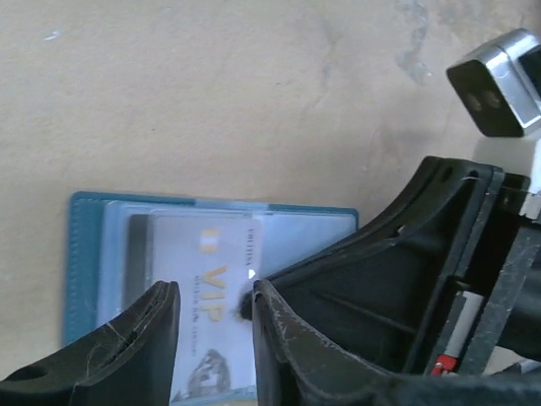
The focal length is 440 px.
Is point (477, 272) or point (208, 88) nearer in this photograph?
point (477, 272)

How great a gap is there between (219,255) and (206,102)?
0.08 metres

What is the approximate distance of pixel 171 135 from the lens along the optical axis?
0.678 feet

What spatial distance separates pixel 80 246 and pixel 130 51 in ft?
0.30

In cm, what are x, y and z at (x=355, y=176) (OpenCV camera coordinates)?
(5.3, -1.7, 27.9)

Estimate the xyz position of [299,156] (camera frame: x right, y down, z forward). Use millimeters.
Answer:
(16, -26, 252)

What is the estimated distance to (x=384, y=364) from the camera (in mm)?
202

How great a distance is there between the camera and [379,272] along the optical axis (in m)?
0.20

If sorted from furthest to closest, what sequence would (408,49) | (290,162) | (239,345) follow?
1. (408,49)
2. (290,162)
3. (239,345)

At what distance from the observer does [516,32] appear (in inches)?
7.38

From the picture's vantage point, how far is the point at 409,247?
0.20m

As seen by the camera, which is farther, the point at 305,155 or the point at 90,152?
the point at 305,155

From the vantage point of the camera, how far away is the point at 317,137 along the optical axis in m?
0.26

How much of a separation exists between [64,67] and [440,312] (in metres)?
0.19

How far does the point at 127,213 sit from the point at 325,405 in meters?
0.16

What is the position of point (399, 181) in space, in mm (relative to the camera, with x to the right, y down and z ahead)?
(86, -15, 303)

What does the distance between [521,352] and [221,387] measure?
140mm

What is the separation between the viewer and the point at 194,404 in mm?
207

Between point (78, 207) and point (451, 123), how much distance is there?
27.3 cm

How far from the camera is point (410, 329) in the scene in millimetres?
195

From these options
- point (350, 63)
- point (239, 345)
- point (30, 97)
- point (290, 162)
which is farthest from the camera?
point (350, 63)

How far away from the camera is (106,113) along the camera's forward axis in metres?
0.19

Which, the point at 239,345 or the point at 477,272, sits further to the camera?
the point at 239,345
